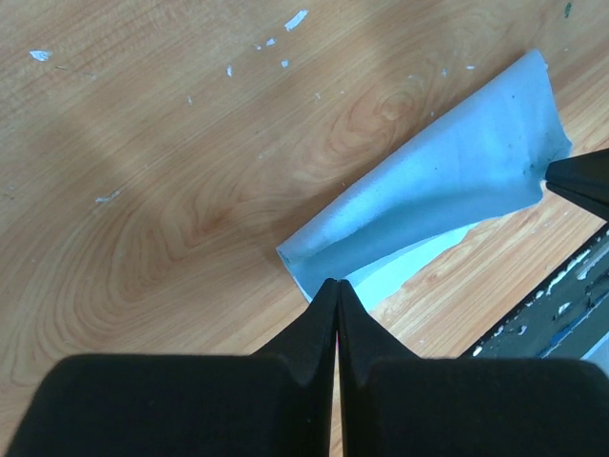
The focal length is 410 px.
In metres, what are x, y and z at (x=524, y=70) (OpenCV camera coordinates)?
(0.096, -0.069, 0.171)

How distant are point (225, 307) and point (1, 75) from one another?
97 millimetres

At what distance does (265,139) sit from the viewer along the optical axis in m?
0.141

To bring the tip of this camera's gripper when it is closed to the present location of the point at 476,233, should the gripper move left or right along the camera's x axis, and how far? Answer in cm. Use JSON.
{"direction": "right", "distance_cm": 7.9}

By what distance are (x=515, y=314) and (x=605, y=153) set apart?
0.442 ft

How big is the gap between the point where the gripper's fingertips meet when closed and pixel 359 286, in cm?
3.7

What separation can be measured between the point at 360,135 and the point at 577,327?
26.6 centimetres

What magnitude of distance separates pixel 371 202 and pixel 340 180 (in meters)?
0.016

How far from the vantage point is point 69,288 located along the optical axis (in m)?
0.133

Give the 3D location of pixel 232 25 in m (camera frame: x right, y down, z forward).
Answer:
(-0.021, -0.060, 0.123)

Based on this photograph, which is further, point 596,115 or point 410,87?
point 596,115

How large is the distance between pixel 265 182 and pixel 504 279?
167 millimetres

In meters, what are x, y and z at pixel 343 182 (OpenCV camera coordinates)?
(0.015, -0.018, 0.161)

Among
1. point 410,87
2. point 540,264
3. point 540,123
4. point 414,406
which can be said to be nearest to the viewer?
point 414,406

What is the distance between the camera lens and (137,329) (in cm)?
14.8

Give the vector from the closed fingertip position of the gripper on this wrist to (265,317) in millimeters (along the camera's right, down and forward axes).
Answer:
(-27, 17, 22)

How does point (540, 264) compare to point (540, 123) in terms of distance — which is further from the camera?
point (540, 264)

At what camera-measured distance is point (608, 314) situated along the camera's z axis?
0.319 metres

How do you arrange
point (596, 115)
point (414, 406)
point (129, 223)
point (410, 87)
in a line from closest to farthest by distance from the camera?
1. point (414, 406)
2. point (129, 223)
3. point (410, 87)
4. point (596, 115)

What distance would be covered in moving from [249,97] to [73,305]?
8.7 centimetres

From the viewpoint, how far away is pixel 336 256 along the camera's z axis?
6.40 inches

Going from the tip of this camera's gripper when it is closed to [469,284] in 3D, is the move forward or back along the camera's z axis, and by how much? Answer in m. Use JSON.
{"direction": "forward", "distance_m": 0.074}

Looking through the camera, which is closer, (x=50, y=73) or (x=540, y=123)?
(x=50, y=73)

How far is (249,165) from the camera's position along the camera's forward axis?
14.2 centimetres

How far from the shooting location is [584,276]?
0.281 m

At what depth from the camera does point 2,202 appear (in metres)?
0.117

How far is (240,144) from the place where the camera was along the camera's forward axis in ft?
0.452
